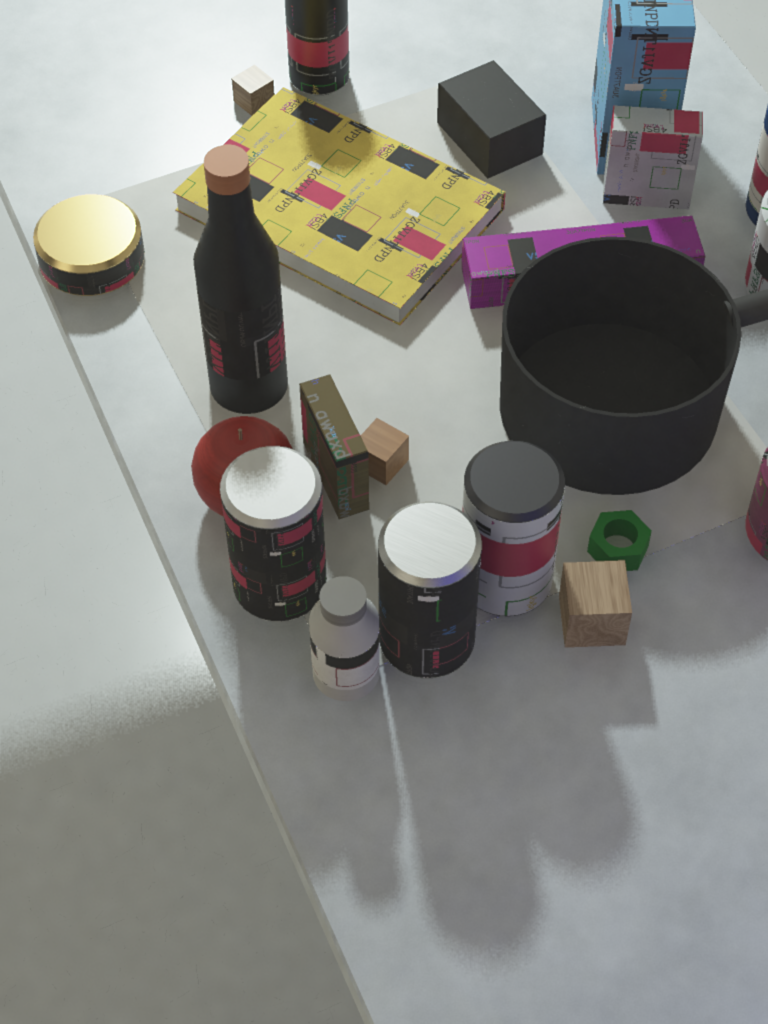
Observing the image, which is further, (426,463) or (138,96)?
(138,96)

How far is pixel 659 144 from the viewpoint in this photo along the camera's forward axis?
1.430 meters

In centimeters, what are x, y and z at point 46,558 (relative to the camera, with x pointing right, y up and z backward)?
(-39.8, -5.5, -213.0)

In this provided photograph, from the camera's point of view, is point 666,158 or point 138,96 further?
point 138,96

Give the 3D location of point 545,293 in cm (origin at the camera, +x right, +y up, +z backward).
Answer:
(12.1, 16.4, -135.8)

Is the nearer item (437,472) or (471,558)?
(471,558)

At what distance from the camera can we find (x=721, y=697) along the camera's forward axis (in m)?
1.221

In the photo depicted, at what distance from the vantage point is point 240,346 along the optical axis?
1.299 meters

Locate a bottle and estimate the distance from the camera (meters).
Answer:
(344,640), 1.162 meters

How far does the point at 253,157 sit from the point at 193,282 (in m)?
0.129

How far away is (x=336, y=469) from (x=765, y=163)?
44.6 centimetres

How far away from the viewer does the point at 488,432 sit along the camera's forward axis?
1351 mm

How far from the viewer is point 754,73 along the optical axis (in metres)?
2.613

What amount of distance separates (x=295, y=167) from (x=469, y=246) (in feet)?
0.572

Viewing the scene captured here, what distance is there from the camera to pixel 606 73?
144.2cm

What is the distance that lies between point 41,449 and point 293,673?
1070 millimetres

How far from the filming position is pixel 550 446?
4.251ft

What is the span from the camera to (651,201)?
4.860ft
